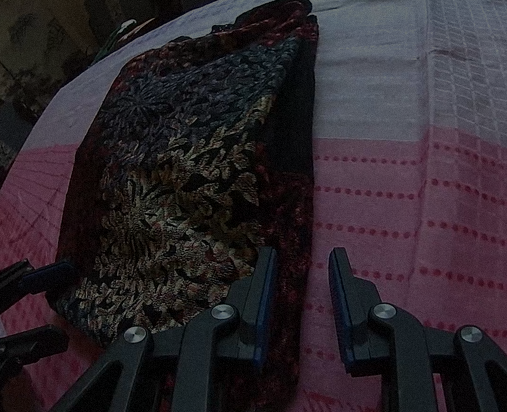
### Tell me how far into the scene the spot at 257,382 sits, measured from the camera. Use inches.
4.2

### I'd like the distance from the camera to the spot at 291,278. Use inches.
5.0

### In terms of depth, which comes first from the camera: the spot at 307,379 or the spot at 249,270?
spot at 307,379

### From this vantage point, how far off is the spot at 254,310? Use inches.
3.2

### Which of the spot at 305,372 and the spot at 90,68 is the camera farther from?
spot at 90,68

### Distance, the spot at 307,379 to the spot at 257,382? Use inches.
0.9

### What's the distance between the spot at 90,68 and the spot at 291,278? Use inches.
29.2

